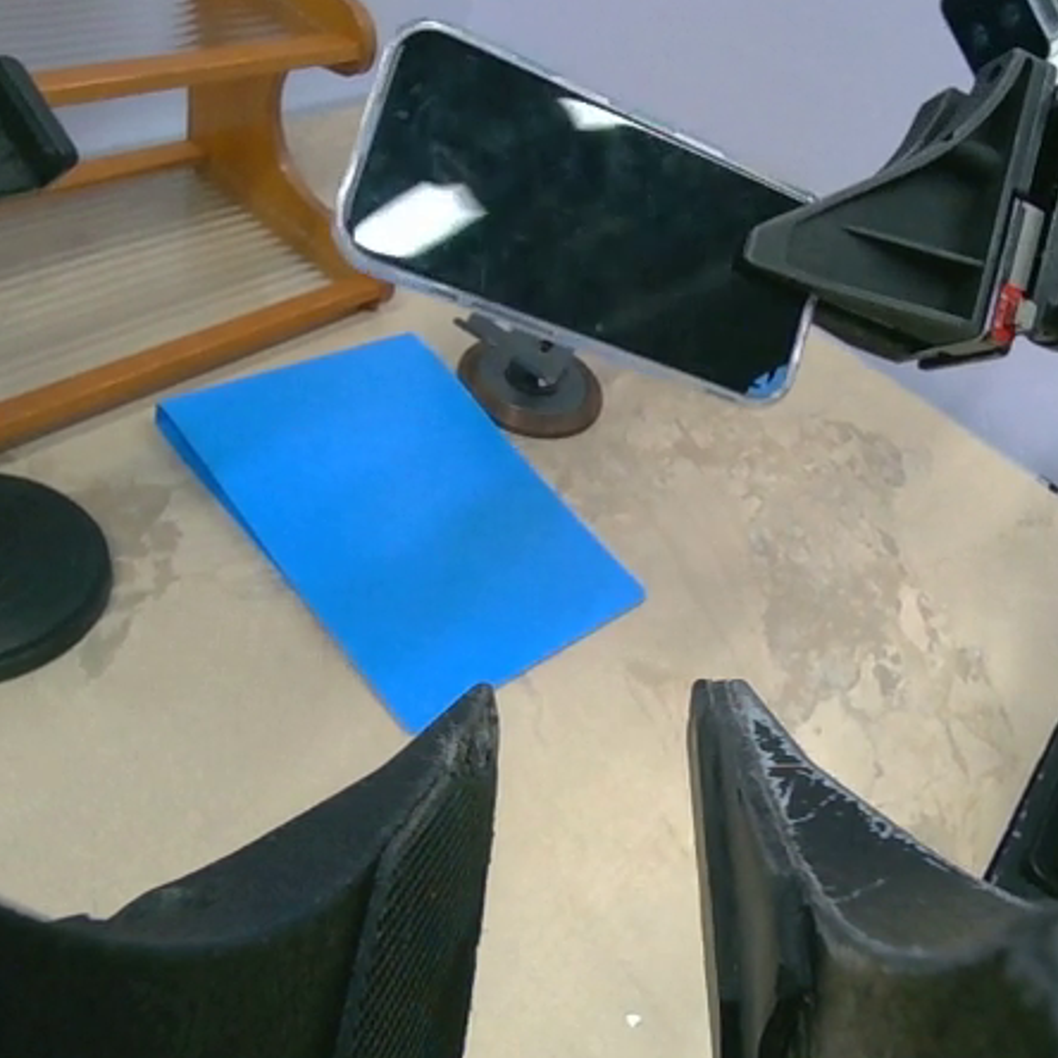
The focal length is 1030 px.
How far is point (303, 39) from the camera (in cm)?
54.5
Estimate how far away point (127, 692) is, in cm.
43.3
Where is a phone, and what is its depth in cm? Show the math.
Position in the image: (544, 210)
Edge pixels: (543, 337), (624, 113)
Span in the image = √((624 - 543)² + (337 - 113)²) = 238 px
True span ≈ 7.3 cm
Distance = focal length · true span / span in the image = 1030 · 7.3 / 238 = 31.6 cm
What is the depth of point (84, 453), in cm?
51.0
